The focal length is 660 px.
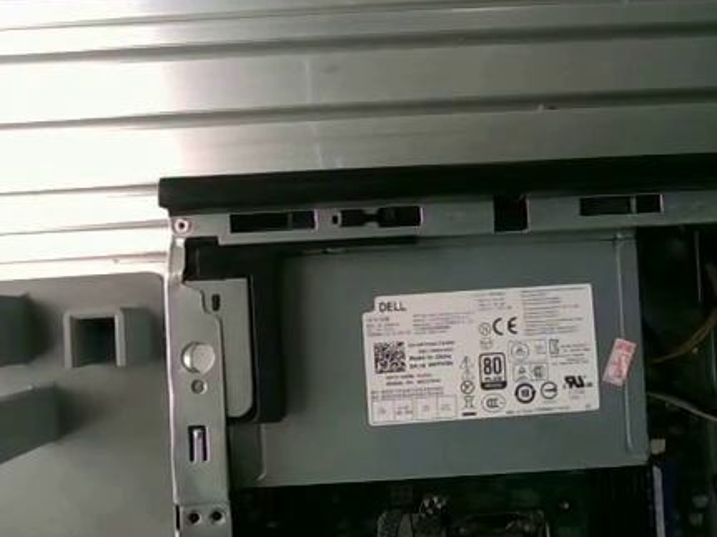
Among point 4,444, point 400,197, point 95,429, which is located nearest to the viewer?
point 400,197

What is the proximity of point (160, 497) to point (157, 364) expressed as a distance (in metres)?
0.074

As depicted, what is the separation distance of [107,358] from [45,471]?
0.074m

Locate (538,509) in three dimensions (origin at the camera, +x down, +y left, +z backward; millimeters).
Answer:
(131, -98, -353)

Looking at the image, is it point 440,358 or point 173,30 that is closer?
point 440,358

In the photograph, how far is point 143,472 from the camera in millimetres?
366

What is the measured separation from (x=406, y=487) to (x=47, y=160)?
27.3 cm

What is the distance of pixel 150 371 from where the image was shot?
14.53 inches

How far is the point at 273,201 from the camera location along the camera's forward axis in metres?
0.209

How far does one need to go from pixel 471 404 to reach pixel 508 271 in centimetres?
4.6

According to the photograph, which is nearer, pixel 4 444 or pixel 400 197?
pixel 400 197

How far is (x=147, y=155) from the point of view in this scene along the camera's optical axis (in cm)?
38.0

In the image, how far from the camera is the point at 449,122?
0.380m

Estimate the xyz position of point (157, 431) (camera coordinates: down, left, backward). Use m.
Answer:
(0.091, 0.112, -0.367)

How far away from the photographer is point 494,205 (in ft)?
0.696

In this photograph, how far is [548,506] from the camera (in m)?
0.354

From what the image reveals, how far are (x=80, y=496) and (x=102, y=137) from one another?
0.665 ft

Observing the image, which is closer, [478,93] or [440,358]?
[440,358]

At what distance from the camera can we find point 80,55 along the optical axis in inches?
15.07

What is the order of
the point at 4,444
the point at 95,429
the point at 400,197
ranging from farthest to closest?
the point at 95,429
the point at 4,444
the point at 400,197

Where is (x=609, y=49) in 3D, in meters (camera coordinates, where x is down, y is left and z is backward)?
(-0.128, -0.146, -0.382)

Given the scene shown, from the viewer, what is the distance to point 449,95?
381mm

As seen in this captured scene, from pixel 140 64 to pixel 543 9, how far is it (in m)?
0.235
